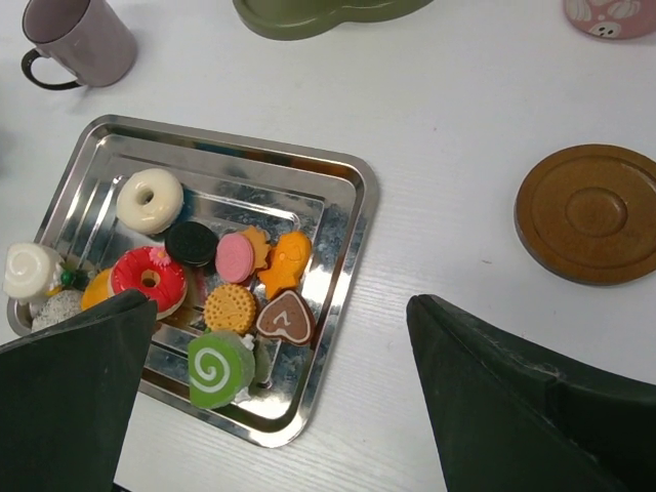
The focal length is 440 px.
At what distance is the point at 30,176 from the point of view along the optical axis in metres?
0.49

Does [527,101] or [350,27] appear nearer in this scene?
[527,101]

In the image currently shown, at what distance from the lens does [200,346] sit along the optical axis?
1.140 feet

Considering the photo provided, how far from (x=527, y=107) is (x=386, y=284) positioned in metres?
0.19

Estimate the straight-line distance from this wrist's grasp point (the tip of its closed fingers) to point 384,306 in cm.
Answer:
23.2

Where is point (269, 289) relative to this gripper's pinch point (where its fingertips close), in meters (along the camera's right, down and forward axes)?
(-0.036, 0.020, 0.235)

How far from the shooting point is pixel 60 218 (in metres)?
0.46

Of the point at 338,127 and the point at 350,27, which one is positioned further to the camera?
the point at 350,27

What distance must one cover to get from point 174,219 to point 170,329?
10.6 centimetres

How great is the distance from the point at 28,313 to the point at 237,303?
0.808ft

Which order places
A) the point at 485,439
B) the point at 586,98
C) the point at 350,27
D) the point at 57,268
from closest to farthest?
the point at 485,439 → the point at 586,98 → the point at 57,268 → the point at 350,27

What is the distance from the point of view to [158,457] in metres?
0.37

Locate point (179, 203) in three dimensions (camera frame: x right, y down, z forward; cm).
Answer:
(-14.4, -4.1, 41.7)

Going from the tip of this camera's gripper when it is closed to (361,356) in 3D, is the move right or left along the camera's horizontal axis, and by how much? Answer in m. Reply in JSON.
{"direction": "right", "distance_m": 0.043}

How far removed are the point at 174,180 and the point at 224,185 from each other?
49 mm

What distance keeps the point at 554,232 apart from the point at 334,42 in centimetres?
27.6

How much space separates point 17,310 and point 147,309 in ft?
1.32

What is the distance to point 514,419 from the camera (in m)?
0.09

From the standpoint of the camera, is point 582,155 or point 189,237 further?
point 189,237

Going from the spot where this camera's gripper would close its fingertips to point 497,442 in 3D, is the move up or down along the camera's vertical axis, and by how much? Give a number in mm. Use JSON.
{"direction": "down", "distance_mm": 22}

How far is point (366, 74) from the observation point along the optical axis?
43.2 centimetres

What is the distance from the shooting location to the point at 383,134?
411 millimetres

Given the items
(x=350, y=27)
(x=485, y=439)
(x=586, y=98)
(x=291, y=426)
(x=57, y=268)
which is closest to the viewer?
(x=485, y=439)

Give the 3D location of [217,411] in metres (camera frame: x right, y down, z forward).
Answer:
(-0.093, 0.140, 0.365)

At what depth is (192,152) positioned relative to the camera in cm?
44.9

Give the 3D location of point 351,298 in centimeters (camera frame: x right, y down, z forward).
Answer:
(1.8, 4.4, 37.7)

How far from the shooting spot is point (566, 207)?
0.35 meters
